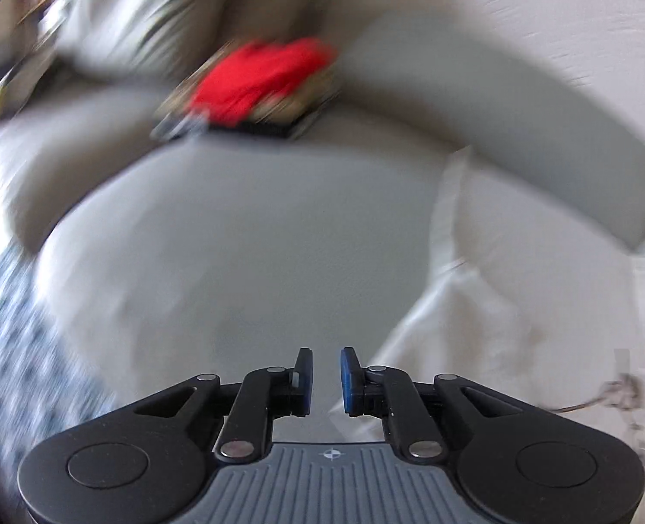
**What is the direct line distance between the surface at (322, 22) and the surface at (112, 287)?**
669 millimeters

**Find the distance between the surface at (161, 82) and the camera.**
575 millimeters

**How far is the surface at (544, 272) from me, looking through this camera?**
306 millimeters

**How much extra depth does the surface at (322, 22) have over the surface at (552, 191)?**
95 millimeters

